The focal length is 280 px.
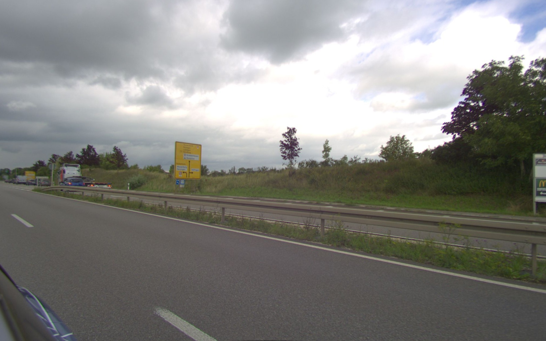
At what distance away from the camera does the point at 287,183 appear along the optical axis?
31.0 metres

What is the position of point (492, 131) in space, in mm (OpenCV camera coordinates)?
(13567, -2209, 17171)

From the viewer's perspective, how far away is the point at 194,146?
35.2 metres

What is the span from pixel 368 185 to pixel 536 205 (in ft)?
36.4

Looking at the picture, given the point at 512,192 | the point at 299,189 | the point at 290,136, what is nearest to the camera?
the point at 512,192

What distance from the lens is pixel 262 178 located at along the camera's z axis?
34.5 meters

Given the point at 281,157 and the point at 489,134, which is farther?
the point at 281,157

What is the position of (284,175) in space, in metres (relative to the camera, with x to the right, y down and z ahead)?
(1.81, 0.69, 32.69)

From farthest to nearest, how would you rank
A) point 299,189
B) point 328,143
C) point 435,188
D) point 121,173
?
point 121,173 → point 328,143 → point 299,189 → point 435,188

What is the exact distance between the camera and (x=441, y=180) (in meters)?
21.7

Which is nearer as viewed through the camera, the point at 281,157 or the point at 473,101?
the point at 473,101

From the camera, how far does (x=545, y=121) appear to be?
53.0 feet

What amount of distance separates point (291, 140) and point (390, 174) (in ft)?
36.6

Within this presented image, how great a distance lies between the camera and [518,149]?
1795 centimetres

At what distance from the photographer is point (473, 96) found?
19559 mm

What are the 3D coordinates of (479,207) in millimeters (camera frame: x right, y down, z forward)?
(13801, 2439, 18634)

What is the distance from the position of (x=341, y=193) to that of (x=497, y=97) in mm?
13078

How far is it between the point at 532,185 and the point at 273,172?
25.8 meters

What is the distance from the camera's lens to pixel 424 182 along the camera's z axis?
72.7ft

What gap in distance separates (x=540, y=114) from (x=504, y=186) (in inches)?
184

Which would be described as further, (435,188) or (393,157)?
(393,157)

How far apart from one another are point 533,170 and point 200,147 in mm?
32809

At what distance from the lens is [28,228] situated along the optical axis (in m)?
8.20
